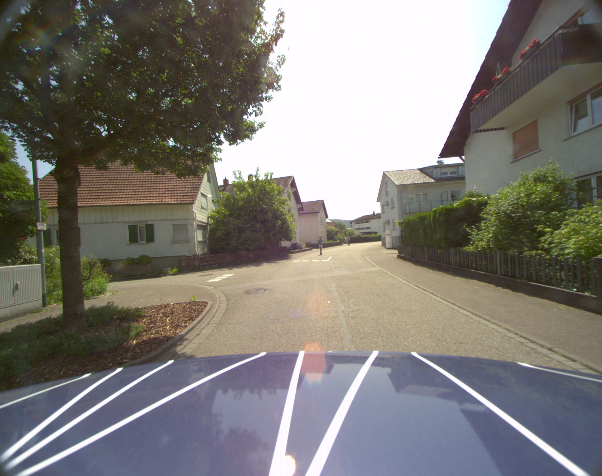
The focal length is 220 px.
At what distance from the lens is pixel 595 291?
359cm

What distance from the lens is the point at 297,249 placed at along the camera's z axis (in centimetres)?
2734

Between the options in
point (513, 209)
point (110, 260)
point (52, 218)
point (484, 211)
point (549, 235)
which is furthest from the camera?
point (110, 260)

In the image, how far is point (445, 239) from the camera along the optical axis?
840 centimetres

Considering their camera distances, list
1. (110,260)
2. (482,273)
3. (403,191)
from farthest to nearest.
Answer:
(403,191) > (110,260) > (482,273)

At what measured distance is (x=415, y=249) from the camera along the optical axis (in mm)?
11515

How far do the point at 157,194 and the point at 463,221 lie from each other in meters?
18.6

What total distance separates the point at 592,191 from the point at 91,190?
26686mm

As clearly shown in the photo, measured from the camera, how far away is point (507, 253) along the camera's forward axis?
5868mm

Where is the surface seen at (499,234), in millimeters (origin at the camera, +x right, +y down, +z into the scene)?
(5375, -96, 5891)

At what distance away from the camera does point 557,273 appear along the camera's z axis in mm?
4311

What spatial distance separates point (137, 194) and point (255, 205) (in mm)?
8602

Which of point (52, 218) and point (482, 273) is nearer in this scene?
point (52, 218)

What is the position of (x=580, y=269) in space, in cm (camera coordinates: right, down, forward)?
(526, 60, 407)

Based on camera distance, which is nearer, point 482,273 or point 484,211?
point 482,273

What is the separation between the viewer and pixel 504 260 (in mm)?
5956

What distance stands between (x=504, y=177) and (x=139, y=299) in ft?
53.0

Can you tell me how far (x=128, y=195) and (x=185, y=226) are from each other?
4.52 meters

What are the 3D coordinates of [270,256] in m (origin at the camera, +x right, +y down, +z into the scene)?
(-2.69, 1.59, 18.93)

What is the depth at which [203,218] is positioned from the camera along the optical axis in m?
18.1

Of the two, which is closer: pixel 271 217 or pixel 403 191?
pixel 271 217

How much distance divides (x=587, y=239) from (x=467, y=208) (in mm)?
4615

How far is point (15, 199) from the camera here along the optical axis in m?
6.15
